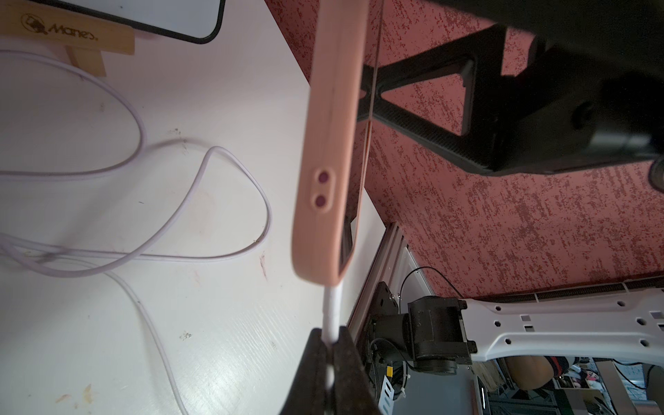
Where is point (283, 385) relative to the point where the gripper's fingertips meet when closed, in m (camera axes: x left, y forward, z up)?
(0.050, 0.157, -0.132)

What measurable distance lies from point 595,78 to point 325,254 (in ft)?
0.31

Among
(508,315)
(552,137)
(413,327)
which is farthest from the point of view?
(413,327)

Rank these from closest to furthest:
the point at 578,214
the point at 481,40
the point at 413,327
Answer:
1. the point at 481,40
2. the point at 413,327
3. the point at 578,214

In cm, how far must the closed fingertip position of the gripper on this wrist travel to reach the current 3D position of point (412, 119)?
10.4

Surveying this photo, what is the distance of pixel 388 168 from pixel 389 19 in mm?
294

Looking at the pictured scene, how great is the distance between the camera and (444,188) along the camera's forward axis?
22.06 inches

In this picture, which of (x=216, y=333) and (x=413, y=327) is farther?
(x=413, y=327)

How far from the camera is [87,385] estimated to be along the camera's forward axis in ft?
0.50

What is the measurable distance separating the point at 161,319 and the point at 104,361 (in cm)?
3.8

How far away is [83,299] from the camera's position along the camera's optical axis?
6.39 inches

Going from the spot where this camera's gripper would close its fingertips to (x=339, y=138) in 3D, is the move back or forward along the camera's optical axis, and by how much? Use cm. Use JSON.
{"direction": "back", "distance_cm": 4.9}

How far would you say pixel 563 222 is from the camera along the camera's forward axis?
489mm

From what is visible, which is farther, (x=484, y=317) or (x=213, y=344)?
(x=484, y=317)

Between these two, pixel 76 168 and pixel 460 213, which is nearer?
pixel 76 168

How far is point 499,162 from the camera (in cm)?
11.2

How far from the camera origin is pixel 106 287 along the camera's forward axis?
0.17 meters

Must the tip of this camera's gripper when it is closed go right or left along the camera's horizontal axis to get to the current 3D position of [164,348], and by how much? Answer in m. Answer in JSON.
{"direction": "left", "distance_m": 0.134}

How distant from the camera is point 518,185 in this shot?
1.624 ft

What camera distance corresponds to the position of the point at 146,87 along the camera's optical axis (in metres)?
0.24

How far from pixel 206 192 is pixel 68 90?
0.13 meters

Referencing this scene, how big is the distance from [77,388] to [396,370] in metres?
0.42

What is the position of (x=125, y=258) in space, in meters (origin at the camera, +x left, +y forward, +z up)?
(0.146, 0.166, -0.036)

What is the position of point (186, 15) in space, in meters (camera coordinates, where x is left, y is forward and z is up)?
(0.137, 0.221, 0.170)

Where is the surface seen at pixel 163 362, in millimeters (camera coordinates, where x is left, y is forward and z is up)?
(132, 184, -116)

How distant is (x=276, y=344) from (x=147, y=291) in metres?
0.14

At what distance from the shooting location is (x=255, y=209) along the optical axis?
0.988 ft
